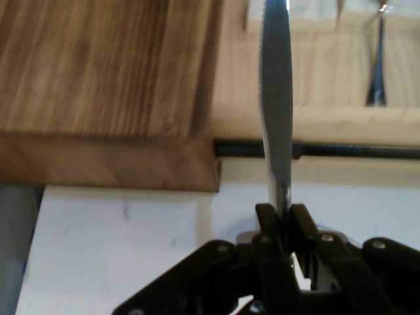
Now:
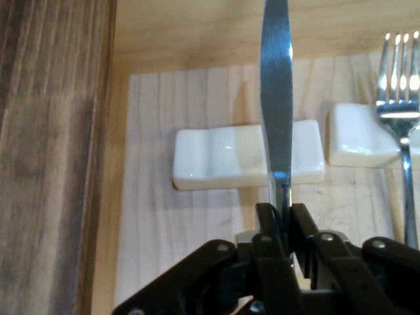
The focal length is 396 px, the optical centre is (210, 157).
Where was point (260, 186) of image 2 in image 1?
[295, 31]
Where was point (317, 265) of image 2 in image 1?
on the gripper
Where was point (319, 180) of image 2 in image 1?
[331, 30]
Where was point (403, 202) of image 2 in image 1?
[378, 41]
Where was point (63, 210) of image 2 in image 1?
out of view
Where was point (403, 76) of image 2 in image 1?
out of view
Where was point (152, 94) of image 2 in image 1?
out of view
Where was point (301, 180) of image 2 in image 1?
[320, 29]
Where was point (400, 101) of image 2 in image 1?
out of view
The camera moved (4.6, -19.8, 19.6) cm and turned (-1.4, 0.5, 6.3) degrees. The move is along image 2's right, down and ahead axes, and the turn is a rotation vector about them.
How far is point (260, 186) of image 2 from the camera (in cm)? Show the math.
In image 1: (295, 31)
Lens distortion: small
Corrected for the turn = (295, 31) rotated by (1.4, -0.5, -6.3) degrees = (277, 12)
Parallax in y = 12 - 186 = -174 px
Pixels from centre = 12 - 157 = -145 px
Depth = (focal length * move down - pixels from centre * move ahead) / parallax = (396 * (-19.8) - (-145) * 19.6) / (-174) = (-7840.8 - (-2842)) / (-174) = -4998.8 / (-174) = 28.7 cm
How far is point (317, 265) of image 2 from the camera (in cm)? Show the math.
In image 1: it moves with the camera, so can't triangulate
Estimated depth ≈ 13.0 cm
